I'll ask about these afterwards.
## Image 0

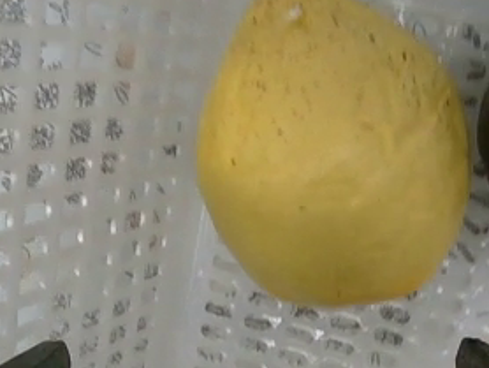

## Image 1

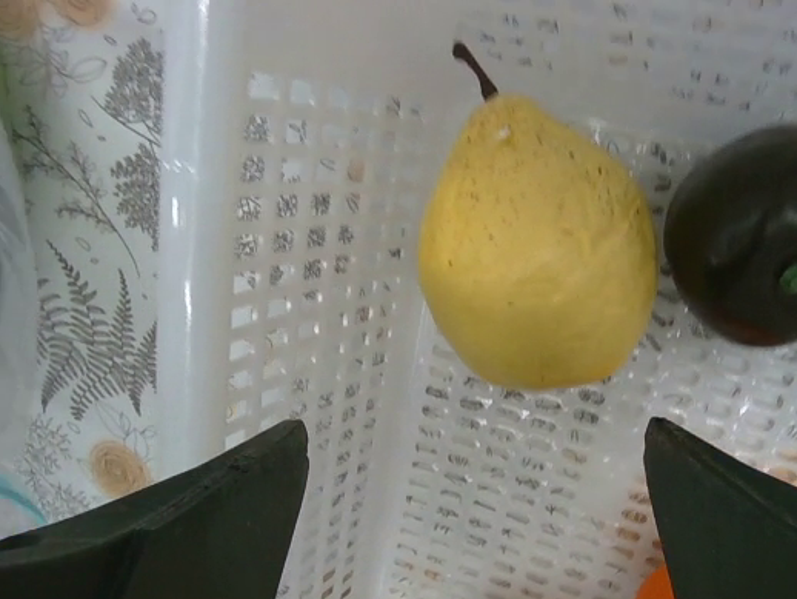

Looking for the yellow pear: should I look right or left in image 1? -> right
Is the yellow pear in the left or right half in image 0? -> right
